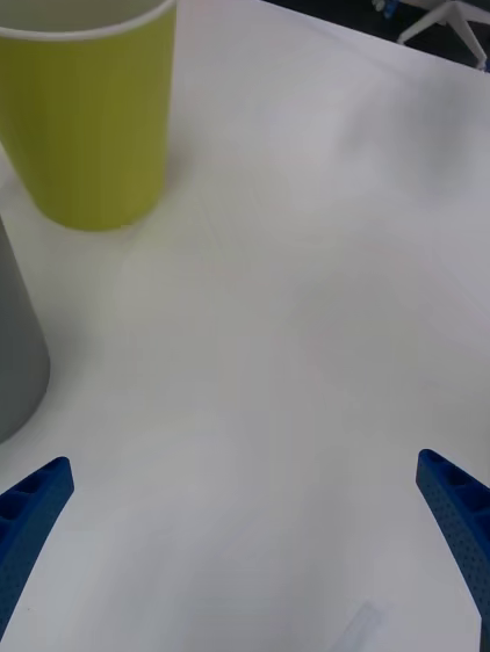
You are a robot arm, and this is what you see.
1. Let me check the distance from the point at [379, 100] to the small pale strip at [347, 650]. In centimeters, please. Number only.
68.3
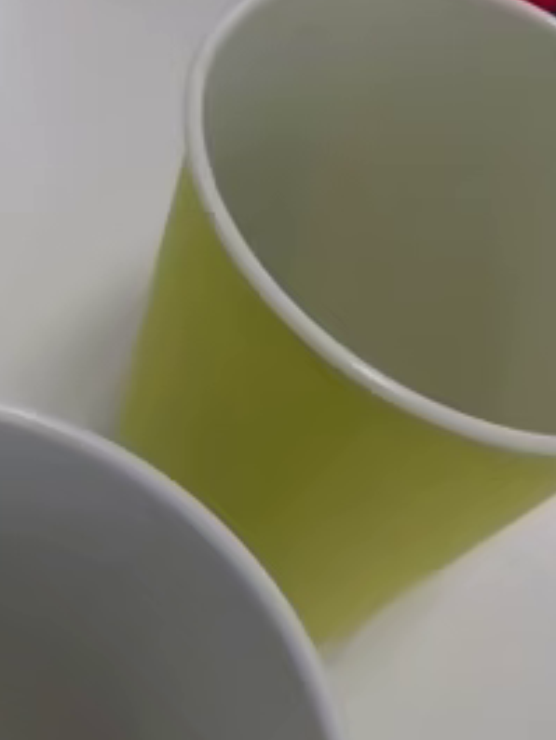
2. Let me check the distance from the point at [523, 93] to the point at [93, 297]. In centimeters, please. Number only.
25.2
